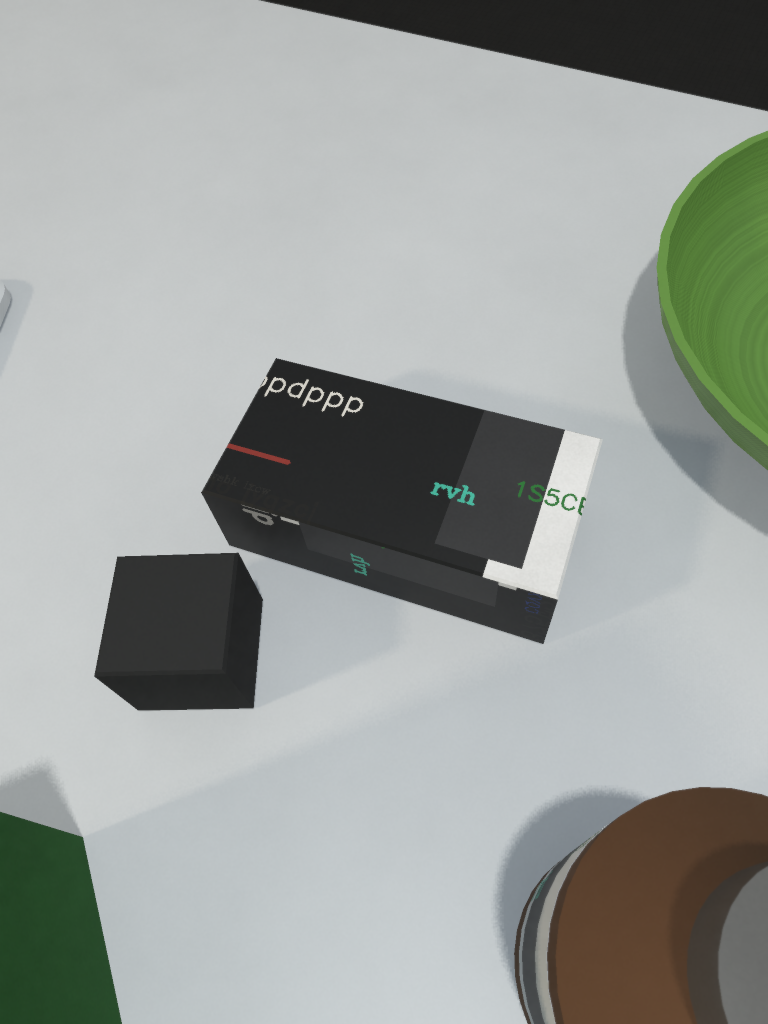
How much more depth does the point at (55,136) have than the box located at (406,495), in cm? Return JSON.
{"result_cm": 15.6}
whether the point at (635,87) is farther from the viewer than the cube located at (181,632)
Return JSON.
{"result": true}
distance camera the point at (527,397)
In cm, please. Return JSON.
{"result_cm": 27.4}
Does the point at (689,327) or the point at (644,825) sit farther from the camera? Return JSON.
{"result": "point at (689,327)"}
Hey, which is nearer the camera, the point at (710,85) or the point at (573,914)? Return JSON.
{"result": "point at (573,914)"}
